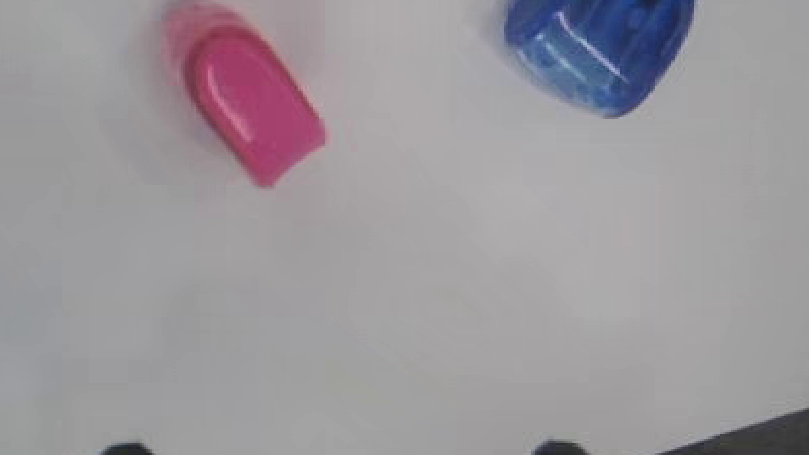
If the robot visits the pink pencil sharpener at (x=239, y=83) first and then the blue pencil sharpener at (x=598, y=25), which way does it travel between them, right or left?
right
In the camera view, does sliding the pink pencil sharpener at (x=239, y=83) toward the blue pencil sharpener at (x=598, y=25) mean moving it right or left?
right
